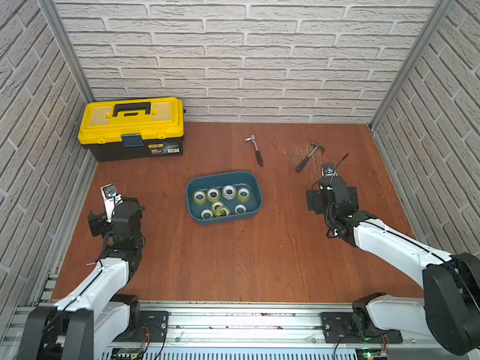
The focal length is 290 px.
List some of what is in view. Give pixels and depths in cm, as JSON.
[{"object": "red black ratchet wrench", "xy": [259, 157], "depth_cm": 111.0}, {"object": "teal plastic storage box", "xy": [214, 198], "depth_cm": 97.8}, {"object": "yellow black toolbox", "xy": [114, 129], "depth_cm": 98.8}, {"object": "left green circuit board", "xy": [117, 355], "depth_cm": 73.7}]
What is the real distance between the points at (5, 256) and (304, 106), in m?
1.108
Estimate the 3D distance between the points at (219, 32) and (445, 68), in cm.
71.3
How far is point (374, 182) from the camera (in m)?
1.057
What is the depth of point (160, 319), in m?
0.761
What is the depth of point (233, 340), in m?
0.748
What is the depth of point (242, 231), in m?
0.930
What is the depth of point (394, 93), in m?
1.105
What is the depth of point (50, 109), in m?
0.913
